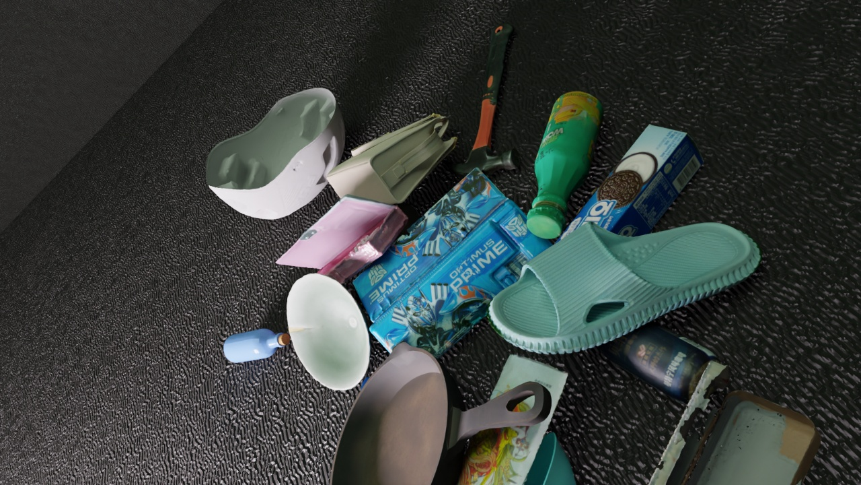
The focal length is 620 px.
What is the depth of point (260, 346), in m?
0.988
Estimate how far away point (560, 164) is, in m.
0.738
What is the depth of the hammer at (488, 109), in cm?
99.5
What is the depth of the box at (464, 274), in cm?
78.9
